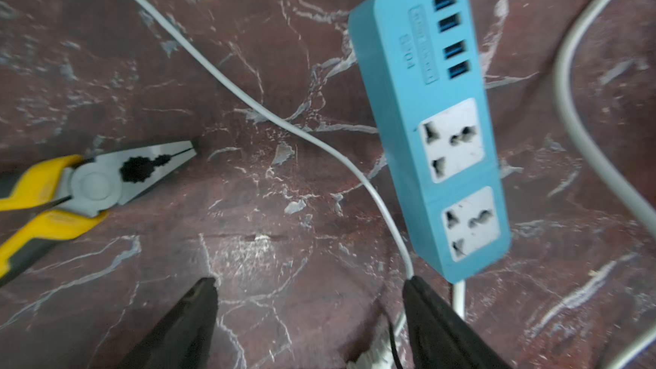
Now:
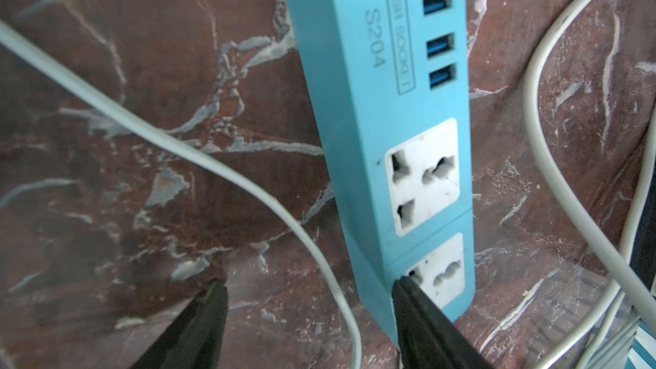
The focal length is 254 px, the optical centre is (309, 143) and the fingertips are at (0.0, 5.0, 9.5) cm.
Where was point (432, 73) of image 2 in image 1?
[450, 68]
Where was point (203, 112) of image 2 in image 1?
[302, 107]
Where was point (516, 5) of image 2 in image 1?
[539, 4]
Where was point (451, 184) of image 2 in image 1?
[475, 147]
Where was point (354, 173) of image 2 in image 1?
[399, 139]
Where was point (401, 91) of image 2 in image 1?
[427, 82]
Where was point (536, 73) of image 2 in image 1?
[565, 57]
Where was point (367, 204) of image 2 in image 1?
[408, 158]
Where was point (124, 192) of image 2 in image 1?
[261, 156]
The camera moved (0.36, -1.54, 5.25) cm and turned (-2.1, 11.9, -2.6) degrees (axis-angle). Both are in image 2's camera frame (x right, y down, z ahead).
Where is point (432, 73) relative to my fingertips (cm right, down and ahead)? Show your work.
Match in image 1: (450, 68)
Lens distortion: small
Corrected for the turn = (450, 68) rotated by (2.1, -11.9, 2.6) degrees = (391, 70)
Shift in x = 391 - 432 = -41 px
Pixels from centre = 391 - 309 = 82 px
Depth = (focal length · move right - pixels from centre · move ahead) / shift = (254 · 0.36 - 82 · 5.25) / (-41) = (91.44 - 430.5) / (-41) = -339.06 / (-41) = 8.3 cm
Right of the camera ≈ 4.0 cm
Down from the camera ≈ -2.1 cm
Offset = (right, down, depth) - fingertips = (4.0, -2.1, 8.3) - (0.0, 5.0, 9.5) = (4.0, -7.1, -1.2) cm
Between the fingers? no
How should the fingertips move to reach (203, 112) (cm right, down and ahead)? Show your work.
Match in image 1: (302, 107)
Lens distortion: small
Corrected for the turn = (302, 107) rotated by (2.1, -11.9, 2.6) degrees = (250, 95)
Shift in x = 250 - 203 = 47 px
Pixels from centre = 250 - 309 = -59 px
Depth = (focal length · move right - pixels from centre · move ahead) / shift = (254 · 0.36 - (-59) · 5.25) / 47 = (91.44 - (-309.75)) / 47 = 401.19 / 47 = 8.5 cm
Right of the camera = (x - centre x) · depth / focal length = (203 - 309) · 8.5 / 254 = -3.5 cm
Down from the camera = (y - centre y) · depth / focal length = (112 - 143) · 8.5 / 254 = -1.0 cm
Offset = (right, down, depth) - fingertips = (-3.5, -1.0, 8.5) - (0.0, 5.0, 9.5) = (-3.5, -6.0, -1.0) cm
Between the fingers? no
